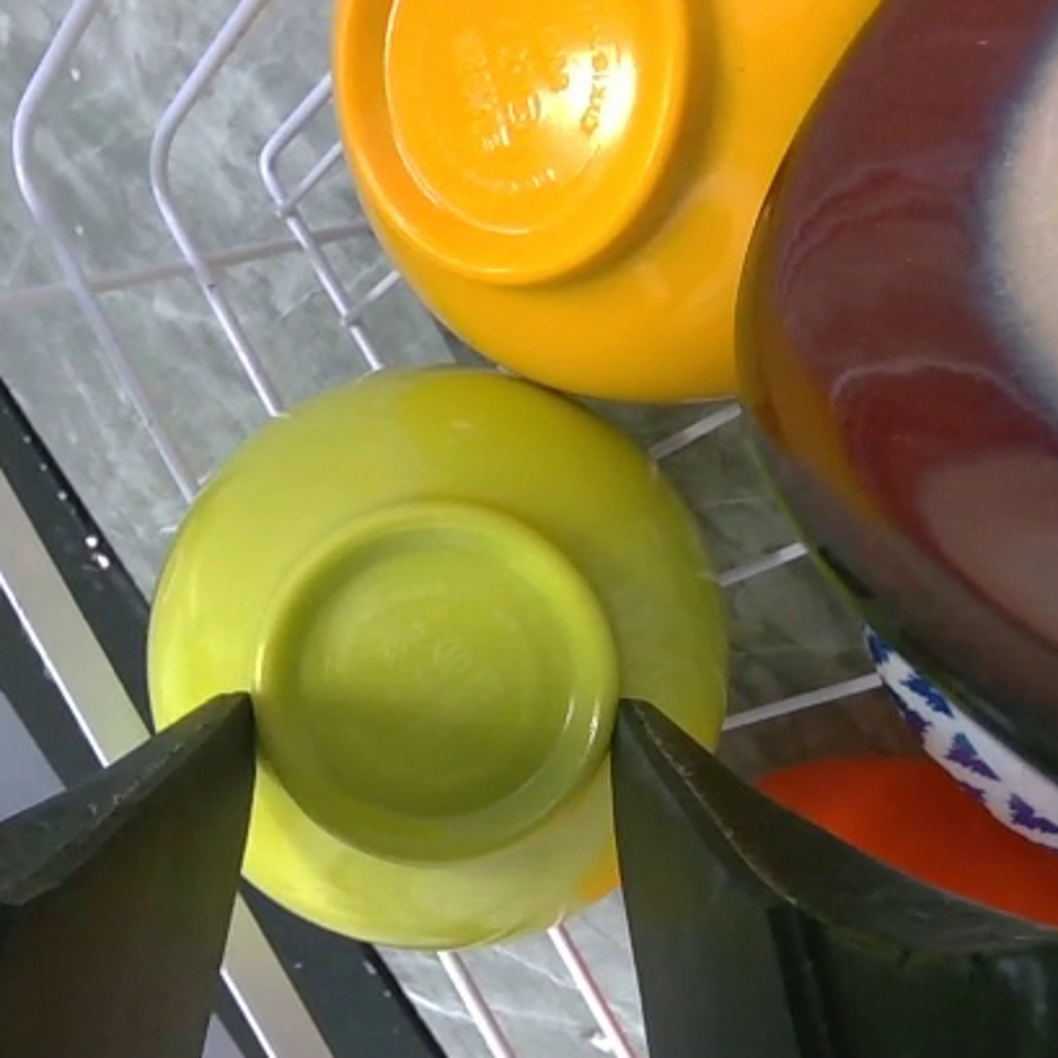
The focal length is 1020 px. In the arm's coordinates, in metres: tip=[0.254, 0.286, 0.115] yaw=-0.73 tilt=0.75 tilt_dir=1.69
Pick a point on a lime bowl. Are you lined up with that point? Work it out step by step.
Lime bowl: at (433, 660)
Going straight down, the gripper lands at: (429, 721)
Offset right in the image ≈ 0.004 m
Offset up in the image ≈ 0.013 m
Image right, in the arm's axes = (cos(yaw), sin(yaw)) = (cos(-0.73), sin(-0.73)) = (0.745, -0.667)
Image up, in the arm's axes = (-sin(yaw), cos(yaw)) = (0.667, 0.745)
Move = offset right × image right + offset up × image up = 0.004 × (0.745, -0.667) + 0.013 × (0.667, 0.745) = (0.012, 0.007) m
Target = tip + move = (0.254, 0.286) + (0.012, 0.007) = (0.266, 0.293) m
Distance to move = √(0.012² + 0.007²) = 0.014 m
Lined up (within 0.02 m)? 0.014 < 0.02, so yes
